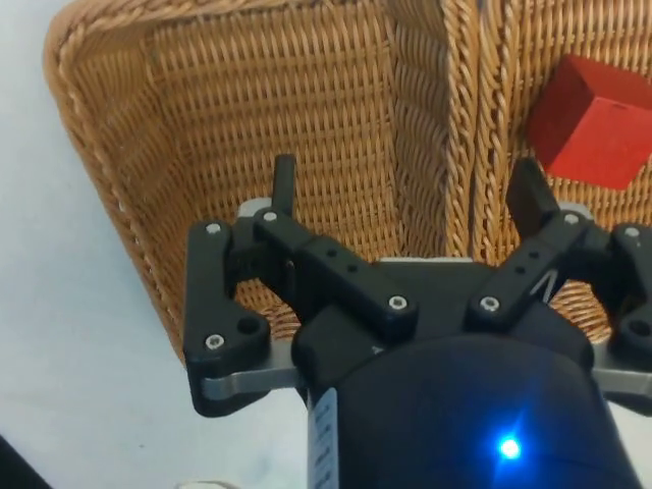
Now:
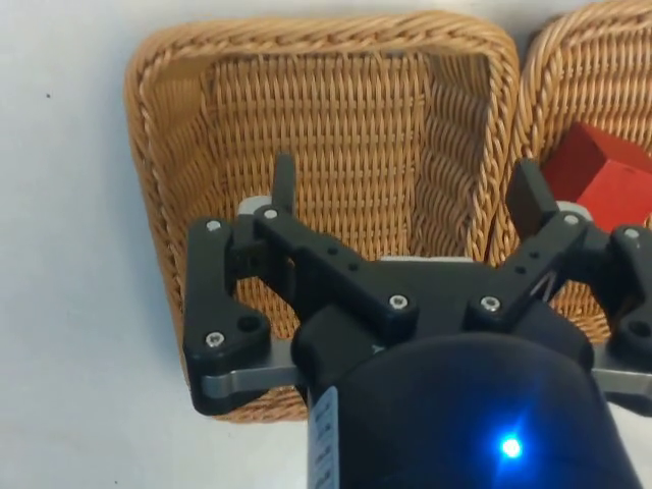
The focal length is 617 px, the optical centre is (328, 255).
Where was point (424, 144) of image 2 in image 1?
[396, 94]
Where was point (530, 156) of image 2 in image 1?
[502, 102]
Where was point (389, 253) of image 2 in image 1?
[376, 215]
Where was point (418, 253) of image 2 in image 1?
[406, 211]
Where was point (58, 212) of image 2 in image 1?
[30, 197]
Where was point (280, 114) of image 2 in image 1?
[234, 77]
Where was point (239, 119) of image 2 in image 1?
[191, 86]
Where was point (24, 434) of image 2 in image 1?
[47, 408]
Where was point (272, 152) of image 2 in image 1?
[233, 118]
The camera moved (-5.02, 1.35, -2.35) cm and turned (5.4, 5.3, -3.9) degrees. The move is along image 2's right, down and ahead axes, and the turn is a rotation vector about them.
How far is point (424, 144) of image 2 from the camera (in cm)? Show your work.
Match in image 1: (396, 94)
Lens distortion: small
Without the rotation = (396, 94) rotated by (-5.4, -5.3, 3.9) degrees = (346, 159)
Disparity in x = 346 − 424 = -78 px
Pixels from centre = 346 − 328 = 18 px
Depth = (focal length × move right − pixels from centre × move ahead) / disparity = (617 × (-5.02) − 18 × (-2.35)) / (-78) = (-3097.34 − (-42.3)) / (-78) = -3055.04 / (-78) = 39.2 cm
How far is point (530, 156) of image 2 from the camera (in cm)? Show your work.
Match in image 1: (502, 102)
Lens distortion: small
Without the rotation = (502, 102) rotated by (-5.4, -5.3, 3.9) degrees = (447, 175)
Disparity in x = 447 − 530 = -83 px
Pixels from centre = 447 − 328 = 119 px
Depth = (focal length × move right − pixels from centre × move ahead) / disparity = (617 × (-5.02) − 119 × (-2.35)) / (-83) = (-3097.34 − (-279.65)) / (-83) = -2817.69 / (-83) = 33.9 cm
